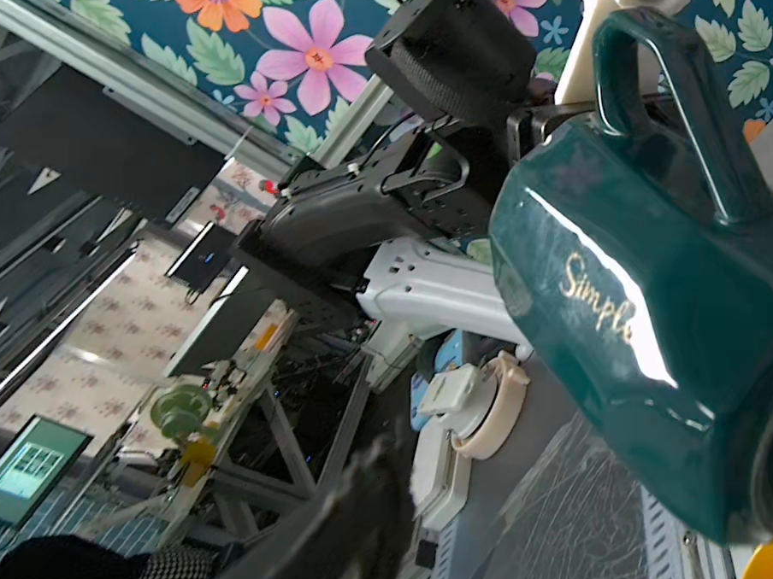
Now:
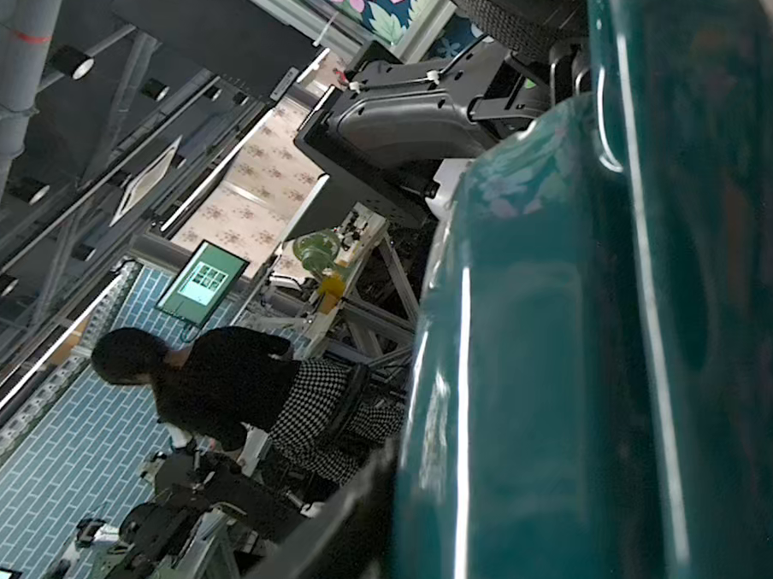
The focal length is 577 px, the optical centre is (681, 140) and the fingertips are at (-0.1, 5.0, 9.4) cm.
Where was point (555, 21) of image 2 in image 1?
[498, 101]
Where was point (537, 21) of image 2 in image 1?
[484, 100]
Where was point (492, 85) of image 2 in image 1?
[402, 162]
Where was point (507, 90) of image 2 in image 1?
[414, 162]
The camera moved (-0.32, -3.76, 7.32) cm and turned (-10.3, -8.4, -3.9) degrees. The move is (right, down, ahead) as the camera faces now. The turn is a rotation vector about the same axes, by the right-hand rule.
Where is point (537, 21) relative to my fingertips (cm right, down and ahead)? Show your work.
Same point in image 1: (484, 100)
Lens distortion: small, but non-square pixels can throw off triangulation
Depth ≈ 22.0 cm
Right of the camera ≈ -5.5 cm
Down from the camera ≈ -4.3 cm
From the fingertips = (right, down, depth) - fingertips = (-5.5, -4.3, 22.0) - (-0.1, 5.0, 9.4) = (-5.4, -9.3, 12.6) cm
Between the fingers? no
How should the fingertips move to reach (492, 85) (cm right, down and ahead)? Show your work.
Same point in image 1: (402, 162)
Lens distortion: small, but non-square pixels can throw off triangulation
Depth ≈ 30.6 cm
Right of the camera = (x - centre x) × depth / focal length = (492 - 681) × 30.6 / 577 = -10.0 cm
Down from the camera = (y - centre y) × depth / focal length = (85 - 140) × 30.6 / 577 = -2.9 cm
From the fingertips = (right, down, depth) - fingertips = (-10.0, -2.9, 30.6) - (-0.1, 5.0, 9.4) = (-9.9, -7.9, 21.2) cm
Between the fingers? no
